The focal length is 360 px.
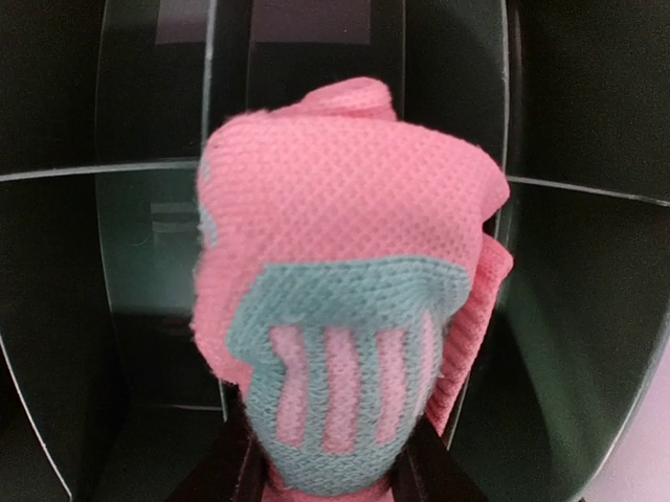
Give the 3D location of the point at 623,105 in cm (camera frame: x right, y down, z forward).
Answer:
(9.5, -4.7, 8.0)

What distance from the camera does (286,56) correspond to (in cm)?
11.6

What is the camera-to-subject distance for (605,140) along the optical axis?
9.1cm

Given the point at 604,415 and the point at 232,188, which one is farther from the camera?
the point at 604,415

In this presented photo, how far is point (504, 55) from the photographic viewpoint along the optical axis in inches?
2.52

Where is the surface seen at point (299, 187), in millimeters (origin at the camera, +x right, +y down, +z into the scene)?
(-3, -8, 46)

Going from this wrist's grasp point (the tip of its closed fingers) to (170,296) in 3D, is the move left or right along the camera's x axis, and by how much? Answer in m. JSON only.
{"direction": "left", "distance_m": 0.063}

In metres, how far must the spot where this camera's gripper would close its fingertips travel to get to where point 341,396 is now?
0.03

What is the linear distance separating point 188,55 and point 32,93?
0.191 ft

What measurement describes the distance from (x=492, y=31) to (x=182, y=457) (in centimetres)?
17.3

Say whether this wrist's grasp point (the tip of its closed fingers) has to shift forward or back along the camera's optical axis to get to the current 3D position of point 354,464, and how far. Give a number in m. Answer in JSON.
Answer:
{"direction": "back", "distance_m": 0.030}

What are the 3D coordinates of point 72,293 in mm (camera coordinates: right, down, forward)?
(-87, 14, 102)

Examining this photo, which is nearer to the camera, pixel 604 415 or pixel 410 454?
pixel 410 454

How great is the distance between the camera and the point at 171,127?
118mm

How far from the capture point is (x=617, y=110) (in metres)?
0.08

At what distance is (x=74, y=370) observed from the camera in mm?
98

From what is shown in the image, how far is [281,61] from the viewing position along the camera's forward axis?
11.7cm

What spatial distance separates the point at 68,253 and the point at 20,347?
0.04 metres

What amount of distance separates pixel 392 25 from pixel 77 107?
120mm

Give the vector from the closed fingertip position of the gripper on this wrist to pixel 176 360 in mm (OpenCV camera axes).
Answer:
(-65, 17, 61)

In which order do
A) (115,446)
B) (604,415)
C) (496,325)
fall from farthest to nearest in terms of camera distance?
1. (496,325)
2. (115,446)
3. (604,415)

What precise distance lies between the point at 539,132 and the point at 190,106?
0.456 feet

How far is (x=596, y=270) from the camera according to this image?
0.10m

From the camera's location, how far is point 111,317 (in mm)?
133

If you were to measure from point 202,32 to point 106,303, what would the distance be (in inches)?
4.48

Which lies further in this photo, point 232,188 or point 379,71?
point 379,71

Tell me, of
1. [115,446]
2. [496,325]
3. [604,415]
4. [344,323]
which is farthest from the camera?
[496,325]
